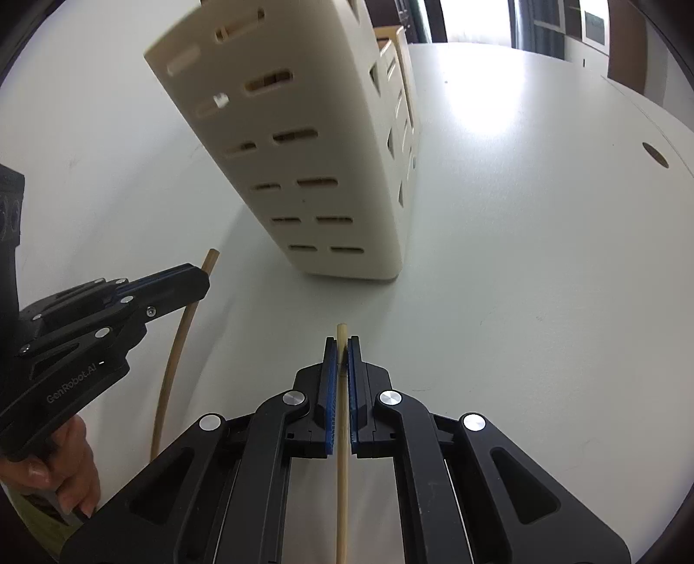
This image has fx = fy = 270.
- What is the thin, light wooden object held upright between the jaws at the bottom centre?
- A wooden chopstick.
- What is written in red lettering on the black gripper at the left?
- The lettering is grey, reading "GenRobot.AI".
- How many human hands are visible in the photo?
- There is one human hand visible.
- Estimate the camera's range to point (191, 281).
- approx. 13.4 cm
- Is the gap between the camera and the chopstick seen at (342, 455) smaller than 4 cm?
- no
